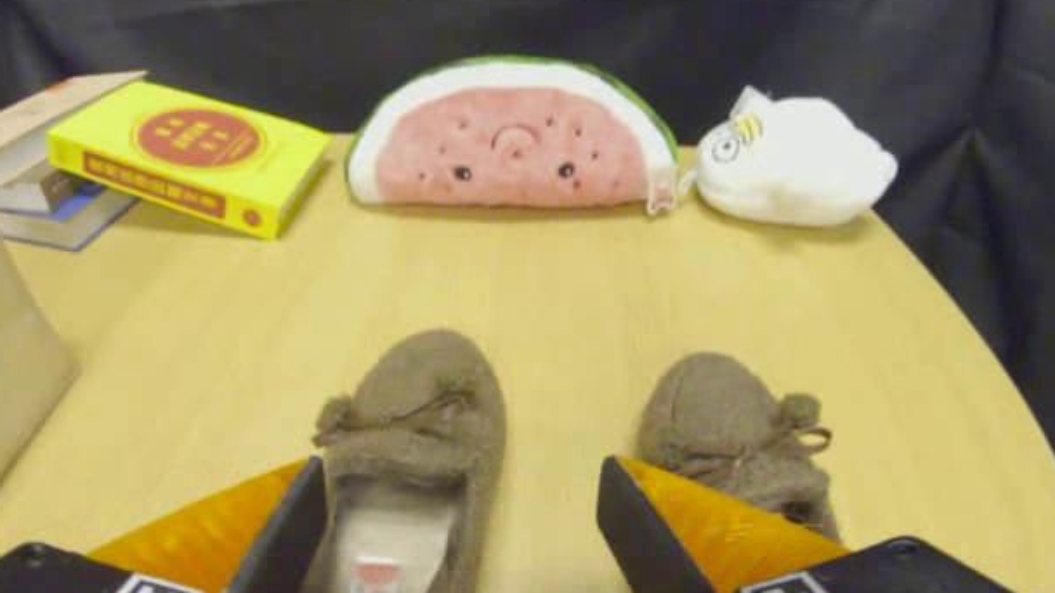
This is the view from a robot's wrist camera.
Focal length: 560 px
the watermelon-slice plush at pixel (512,137) measured length:
277 millimetres.
the watermelon-slice plush at pixel (512,137) depth estimate:
473 millimetres.
the white plush toy at pixel (793,158) z distance from camera:
434 millimetres.
further back: the yellow book at pixel (191,155) or the wooden table at pixel (564,297):
The yellow book.
